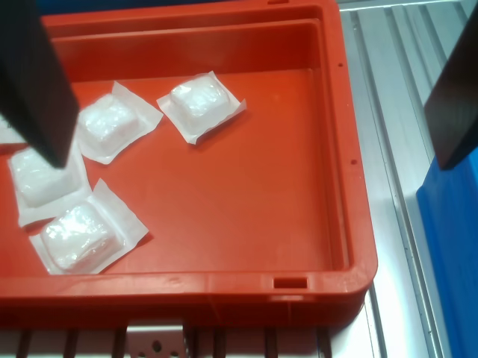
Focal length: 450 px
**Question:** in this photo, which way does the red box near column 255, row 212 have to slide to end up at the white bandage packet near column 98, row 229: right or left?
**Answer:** left

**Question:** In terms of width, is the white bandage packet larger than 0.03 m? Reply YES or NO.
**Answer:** YES

